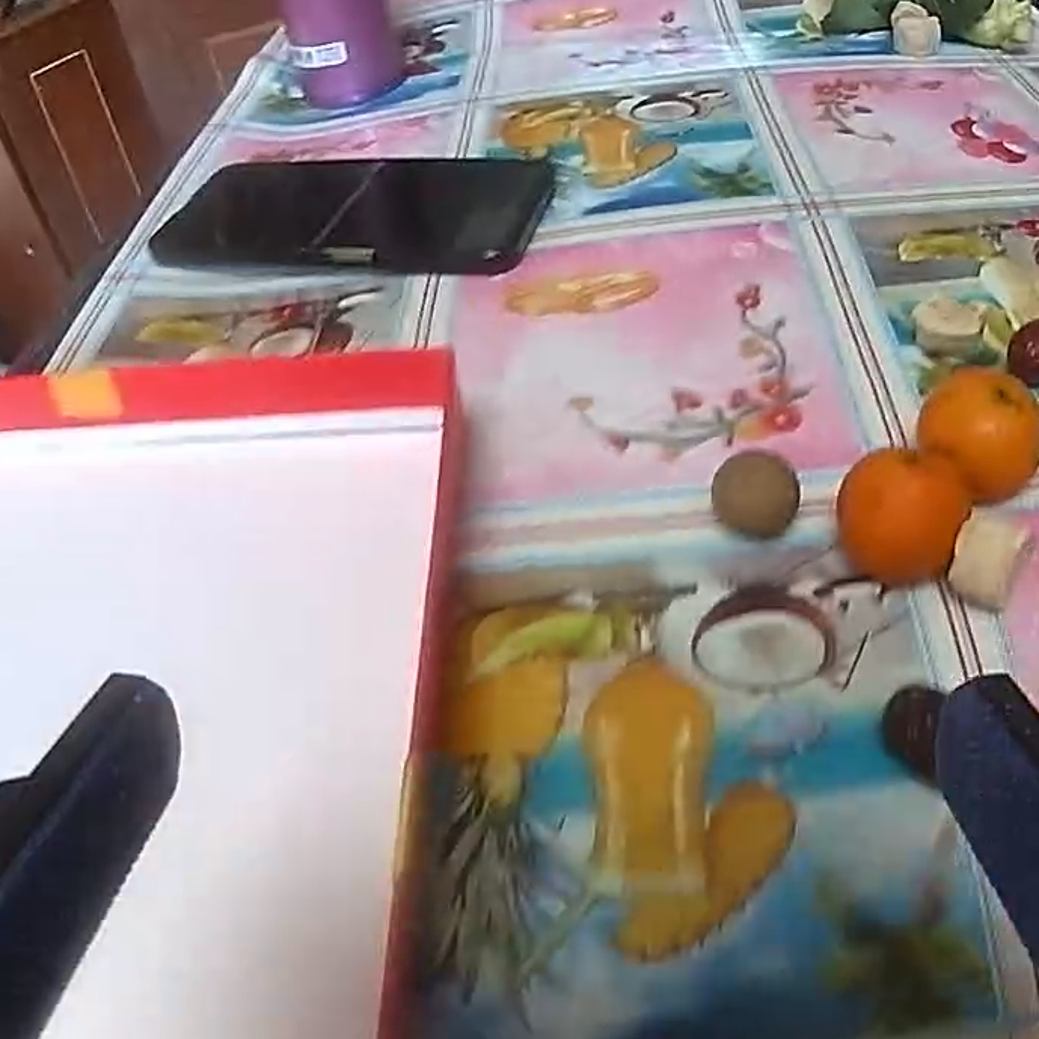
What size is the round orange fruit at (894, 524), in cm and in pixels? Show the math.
Real span ≈ 3.2 cm
Opposite edges: (874, 578), (923, 451)
Span in the image = √((923 - 874)² + (578 - 451)²) = 136 px
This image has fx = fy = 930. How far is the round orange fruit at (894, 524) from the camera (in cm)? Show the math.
Depth = focal length × real span / span in the image = 930 × 3.2 / 136 = 21.9 cm
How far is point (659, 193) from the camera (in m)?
0.37
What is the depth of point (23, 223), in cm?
135.7
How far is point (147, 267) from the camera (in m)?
0.38
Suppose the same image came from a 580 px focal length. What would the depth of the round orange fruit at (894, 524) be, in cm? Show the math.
Depth = focal length × real span / span in the image = 580 × 3.2 / 136 = 13.6 cm
